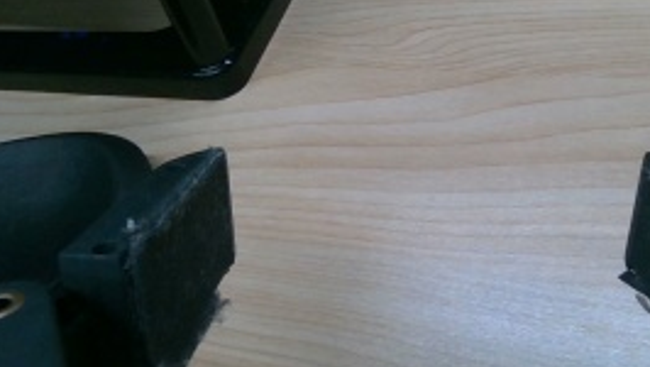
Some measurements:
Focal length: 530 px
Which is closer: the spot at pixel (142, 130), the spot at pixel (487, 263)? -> the spot at pixel (487, 263)
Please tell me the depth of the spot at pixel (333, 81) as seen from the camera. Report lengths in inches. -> 8.4in
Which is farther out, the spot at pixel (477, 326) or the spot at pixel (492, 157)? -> the spot at pixel (492, 157)
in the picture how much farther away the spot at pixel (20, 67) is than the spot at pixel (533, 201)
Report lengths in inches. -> 3.5in
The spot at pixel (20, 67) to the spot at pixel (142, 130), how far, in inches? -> 2.9in
